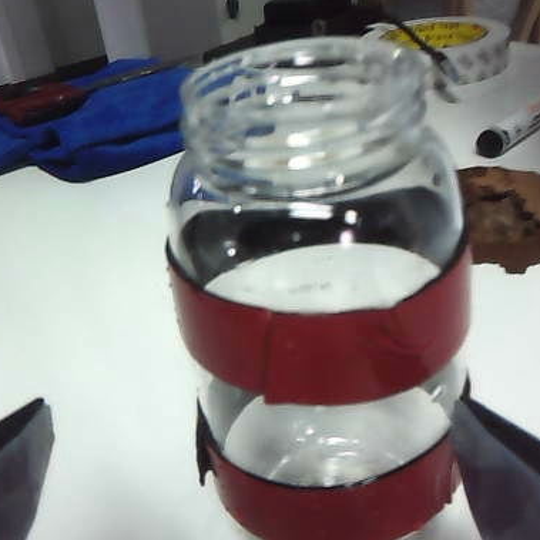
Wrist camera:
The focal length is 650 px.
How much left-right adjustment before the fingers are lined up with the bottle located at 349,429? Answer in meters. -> 0.030 m to the right
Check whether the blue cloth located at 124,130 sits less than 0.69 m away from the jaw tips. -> yes
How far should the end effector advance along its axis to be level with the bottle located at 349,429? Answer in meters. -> ~0.026 m
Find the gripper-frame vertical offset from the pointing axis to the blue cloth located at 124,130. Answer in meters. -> 0.076 m down
